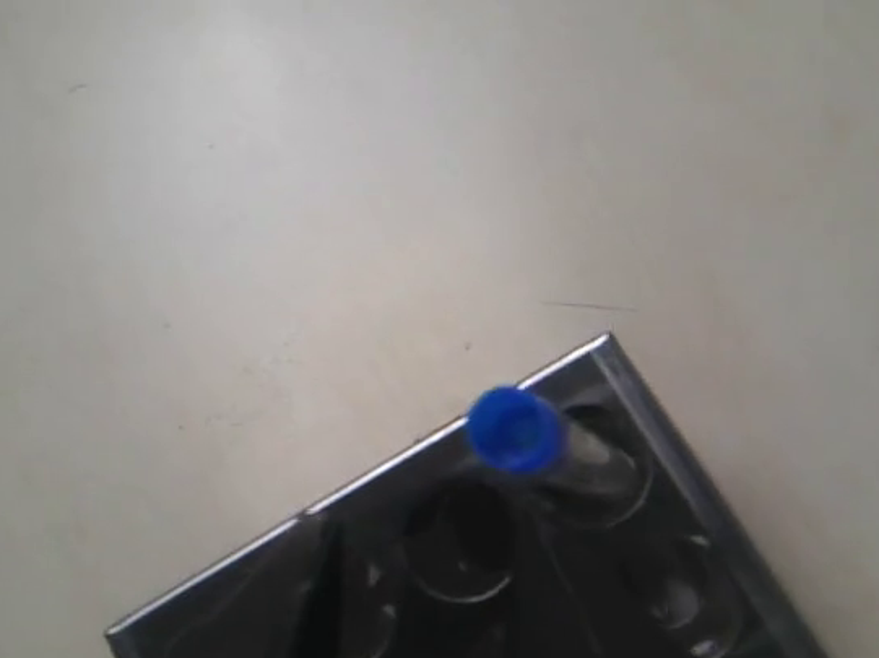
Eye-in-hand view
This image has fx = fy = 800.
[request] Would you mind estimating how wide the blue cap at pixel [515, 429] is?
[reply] 0.013 m
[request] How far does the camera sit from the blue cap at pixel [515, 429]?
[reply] 0.111 m
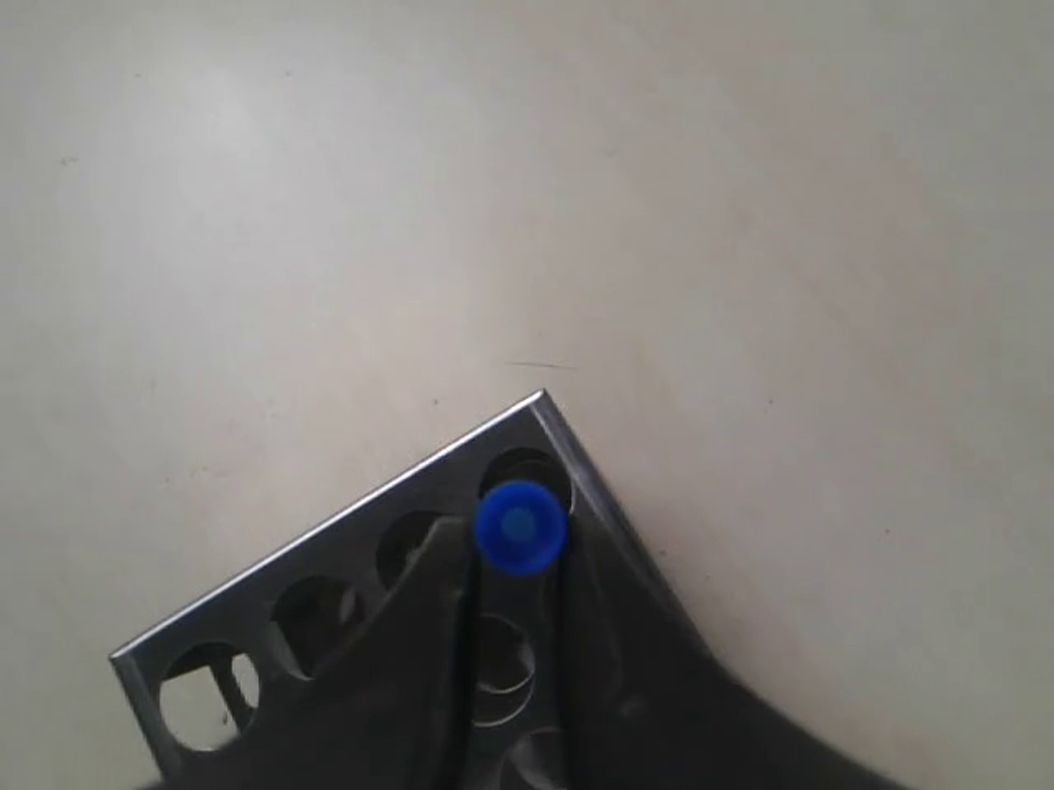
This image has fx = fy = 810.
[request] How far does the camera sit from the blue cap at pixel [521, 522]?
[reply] 0.102 m
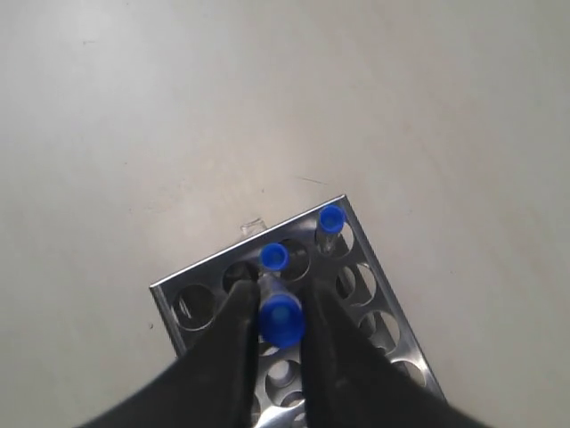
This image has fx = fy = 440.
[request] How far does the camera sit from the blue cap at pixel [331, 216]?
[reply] 0.194 m
